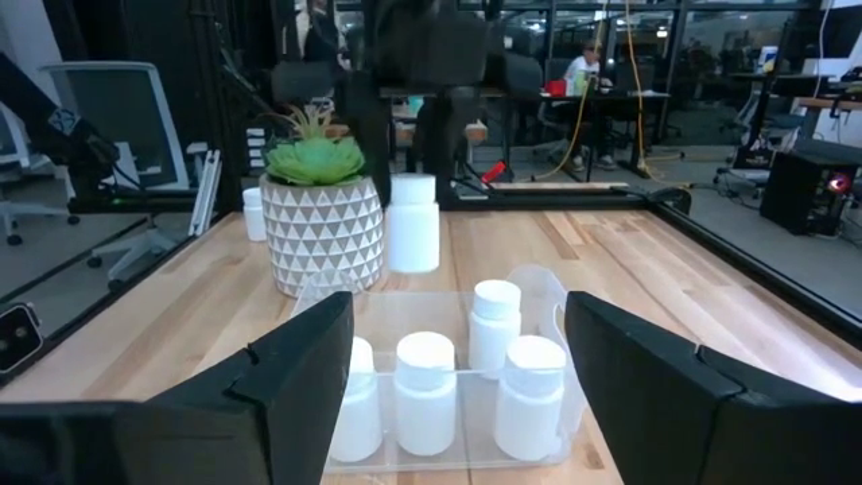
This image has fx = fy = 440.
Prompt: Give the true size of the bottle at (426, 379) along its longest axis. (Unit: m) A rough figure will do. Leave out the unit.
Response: 0.08

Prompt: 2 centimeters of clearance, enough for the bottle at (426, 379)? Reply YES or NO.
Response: NO.

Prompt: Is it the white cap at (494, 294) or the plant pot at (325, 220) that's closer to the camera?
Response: white cap

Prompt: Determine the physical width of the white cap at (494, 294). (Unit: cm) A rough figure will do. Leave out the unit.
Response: 4

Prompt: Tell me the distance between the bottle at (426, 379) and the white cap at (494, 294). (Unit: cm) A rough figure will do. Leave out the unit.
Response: 10

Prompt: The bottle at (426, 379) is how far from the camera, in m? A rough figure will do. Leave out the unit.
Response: 0.25

